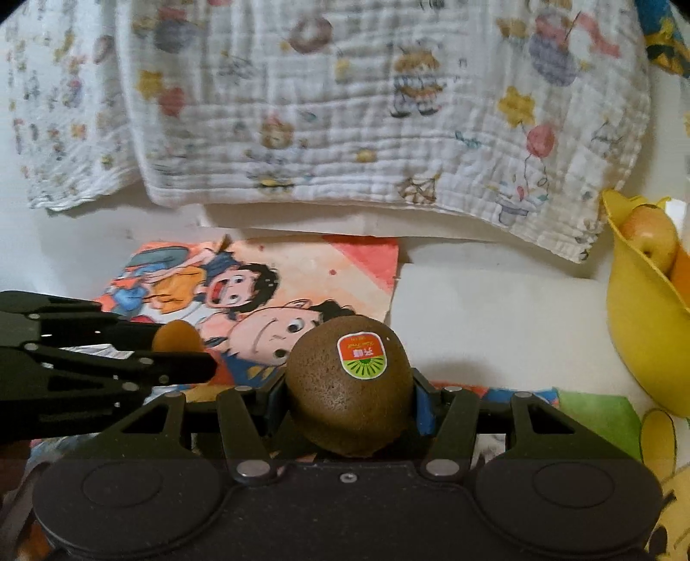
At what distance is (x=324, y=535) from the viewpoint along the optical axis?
0.039m

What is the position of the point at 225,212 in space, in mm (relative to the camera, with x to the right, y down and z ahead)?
(-128, -87, 308)

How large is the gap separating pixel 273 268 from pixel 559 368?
277 millimetres

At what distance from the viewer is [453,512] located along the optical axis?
4.3cm

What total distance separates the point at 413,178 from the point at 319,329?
0.169 meters

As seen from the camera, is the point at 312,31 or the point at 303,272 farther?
the point at 303,272

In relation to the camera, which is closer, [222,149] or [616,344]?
[616,344]

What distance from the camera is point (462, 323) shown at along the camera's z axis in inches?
9.59

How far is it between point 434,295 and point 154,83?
0.315 m

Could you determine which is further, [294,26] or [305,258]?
[305,258]

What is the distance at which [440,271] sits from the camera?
0.968 ft

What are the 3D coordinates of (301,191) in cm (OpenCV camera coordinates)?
(-4.2, -9.1, 26.6)

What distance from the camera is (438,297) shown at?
269 mm

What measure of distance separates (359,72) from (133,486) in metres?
0.260

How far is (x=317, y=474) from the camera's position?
2.14 inches

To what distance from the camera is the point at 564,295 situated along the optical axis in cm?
24.8

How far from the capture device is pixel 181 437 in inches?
2.54

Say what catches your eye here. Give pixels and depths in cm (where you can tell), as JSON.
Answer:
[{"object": "yellow scalloped bowl", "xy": [647, 327]}, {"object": "apple", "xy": [650, 240]}, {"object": "brown kiwi", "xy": [349, 388], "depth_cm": 10.5}, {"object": "red-and-green sticker", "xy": [361, 357], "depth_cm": 11.1}]
